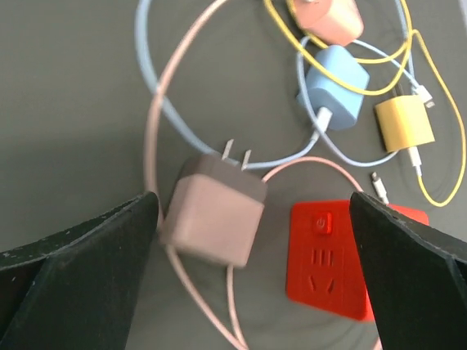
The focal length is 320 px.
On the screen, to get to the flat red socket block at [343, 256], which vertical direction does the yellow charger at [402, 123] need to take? down
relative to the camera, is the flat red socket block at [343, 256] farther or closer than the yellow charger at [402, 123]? closer
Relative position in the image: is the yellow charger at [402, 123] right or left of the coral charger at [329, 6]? right
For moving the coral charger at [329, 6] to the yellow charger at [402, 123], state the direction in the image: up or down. down
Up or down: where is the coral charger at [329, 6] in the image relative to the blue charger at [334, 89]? up
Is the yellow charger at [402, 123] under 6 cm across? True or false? true
